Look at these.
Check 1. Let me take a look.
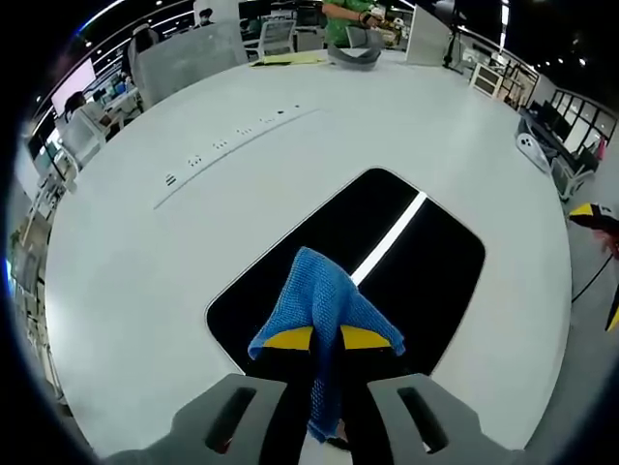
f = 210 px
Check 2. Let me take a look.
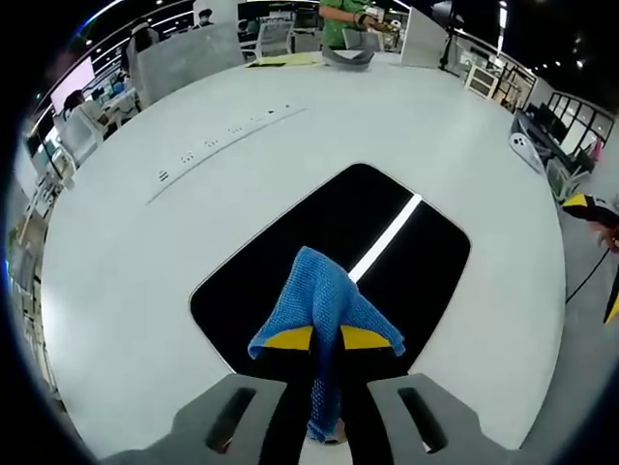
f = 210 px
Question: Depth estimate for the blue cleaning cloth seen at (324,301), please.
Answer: From where the picture was taken, the blue cleaning cloth seen at (324,301) is about 11.4 cm away.

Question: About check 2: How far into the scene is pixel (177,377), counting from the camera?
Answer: Pixel (177,377) has a depth from the camera of 10.5 cm.

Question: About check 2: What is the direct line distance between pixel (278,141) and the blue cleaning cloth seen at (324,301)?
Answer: The actual distance between pixel (278,141) and the blue cleaning cloth seen at (324,301) is close to 21.6 cm.

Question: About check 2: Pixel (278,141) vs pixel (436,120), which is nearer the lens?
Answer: Between pixel (278,141) and pixel (436,120), the one that comes first in depth is pixel (278,141).

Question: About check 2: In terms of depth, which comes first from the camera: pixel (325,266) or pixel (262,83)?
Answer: Of pixel (325,266) and pixel (262,83), the shallower in depth is pixel (325,266).

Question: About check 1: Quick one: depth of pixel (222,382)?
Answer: The camera is separated from pixel (222,382) by 5.6 cm.

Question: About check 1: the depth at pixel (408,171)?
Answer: The z-distance from the camera to pixel (408,171) is 22.5 cm.

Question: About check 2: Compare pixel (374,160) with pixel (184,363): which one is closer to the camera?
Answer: In the comparison between pixel (374,160) and pixel (184,363), the closer to the camera is pixel (184,363).

